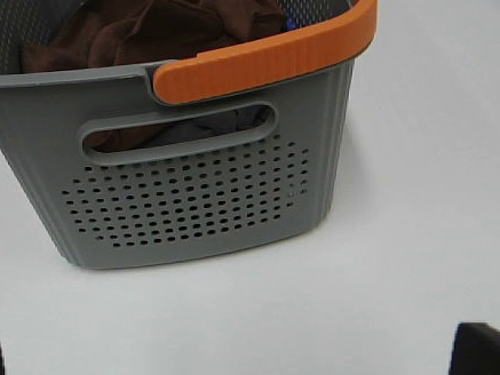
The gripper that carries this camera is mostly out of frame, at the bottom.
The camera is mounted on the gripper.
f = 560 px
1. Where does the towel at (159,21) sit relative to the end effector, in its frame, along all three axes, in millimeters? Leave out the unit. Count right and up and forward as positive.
(-47, 61, 403)
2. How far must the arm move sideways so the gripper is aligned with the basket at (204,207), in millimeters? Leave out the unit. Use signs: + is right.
-9
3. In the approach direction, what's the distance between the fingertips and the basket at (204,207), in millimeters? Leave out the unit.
277
